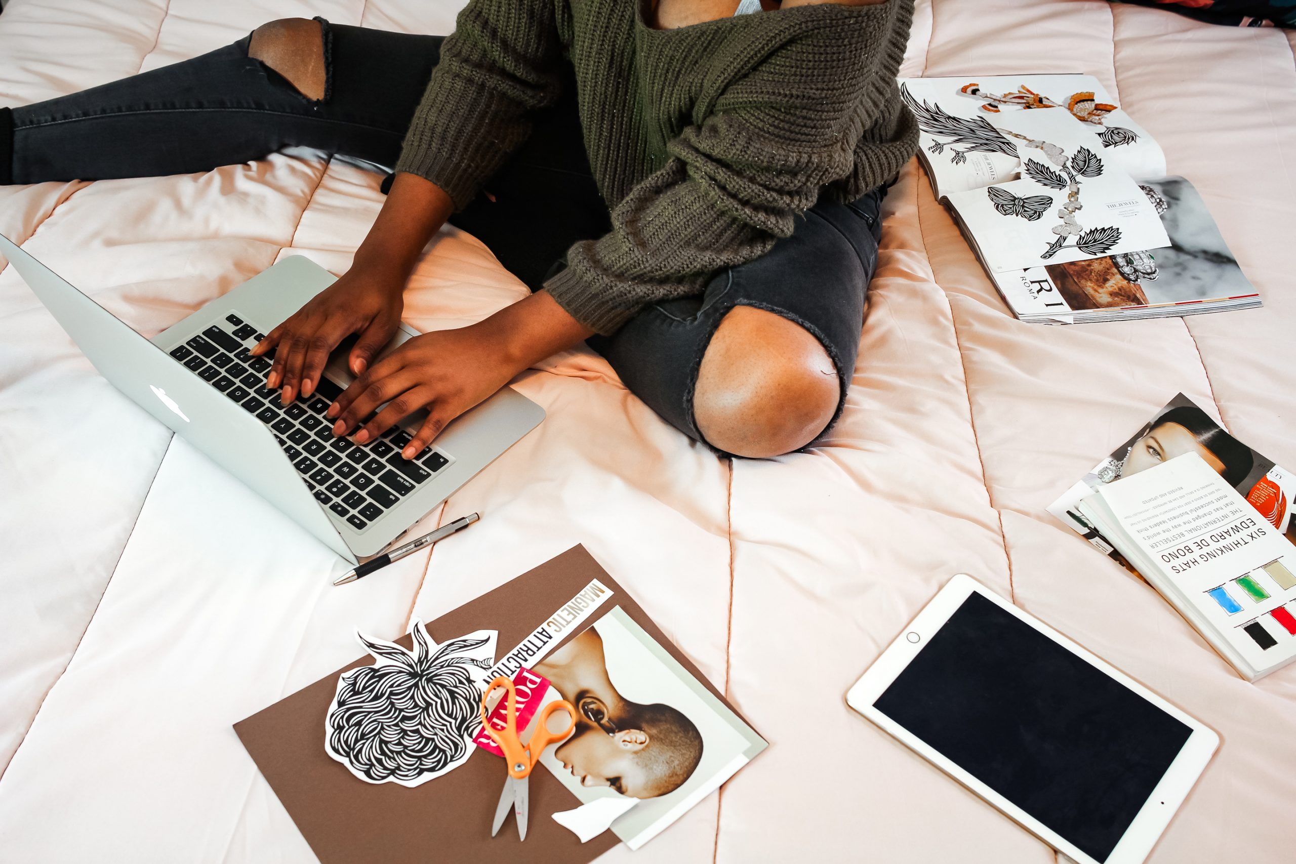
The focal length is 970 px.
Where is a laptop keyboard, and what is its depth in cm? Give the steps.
Pixel: (310, 427)
Opposite edges: (193, 337), (401, 498)
Apparent span = √((401 - 193)² + (498 - 337)²) = 263 px
Physical span ≈ 21.7 cm
Distance from the camera = focal length · physical span / apparent span = 970 · 21.7 / 263 = 80.0 cm
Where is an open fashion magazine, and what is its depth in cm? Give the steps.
Pixel: (1069, 200)
Opposite edges: (901, 80), (1253, 306)
Apparent span = √((1253 - 901)² + (306 - 80)²) = 418 px
Physical span ≈ 47.4 cm
Distance from the camera = focal length · physical span / apparent span = 970 · 47.4 / 418 = 110.0 cm
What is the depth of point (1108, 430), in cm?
88.0
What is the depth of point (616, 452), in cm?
84.6
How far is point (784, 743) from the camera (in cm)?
67.7
